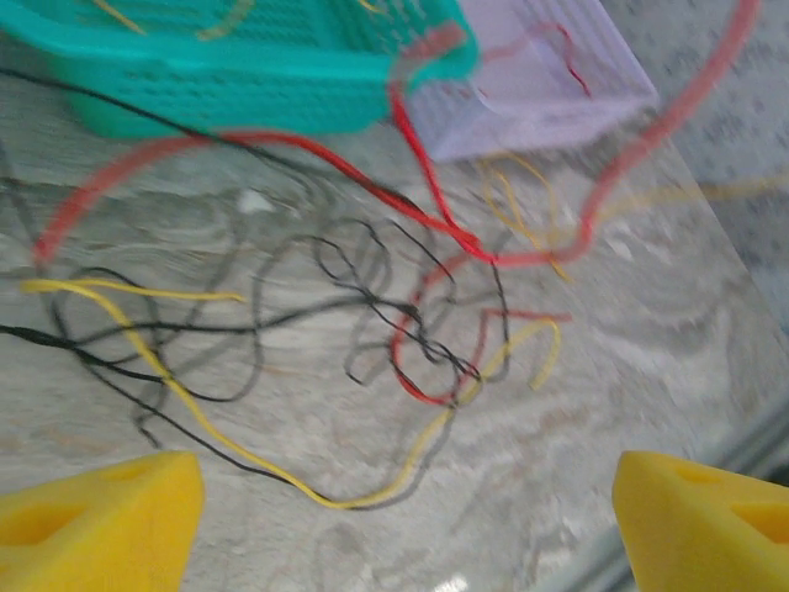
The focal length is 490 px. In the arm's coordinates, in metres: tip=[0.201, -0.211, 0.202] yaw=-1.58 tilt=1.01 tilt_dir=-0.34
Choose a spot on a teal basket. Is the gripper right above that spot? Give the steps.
Teal basket: at (302, 67)
Going straight down, the gripper lands at: (235, 520)
Gap right in the image ≈ -0.019 m (measured in the arm's xy plane; from this camera angle, the point appears right of the landing spot)
Gap up in the image ≈ 0.198 m
Image right, in the arm's axes = (cos(yaw), sin(yaw)) = (cos(-1.58), sin(-1.58)) = (-0.009, -1.000)
Image up, in the arm's axes = (-sin(yaw), cos(yaw)) = (1.000, -0.009)
Move = gap right × image right + gap up × image up = -0.019 × (-0.009, -1.000) + 0.198 × (1.000, -0.009) = (0.198, 0.017) m
New position = tip + move = (0.201, -0.211) + (0.198, 0.017) = (0.399, -0.194) m
Length of the move = √(0.198² + 0.017²) = 0.199 m
Lined up (within 0.02 m)? 0.199 ≥ 0.02, so no
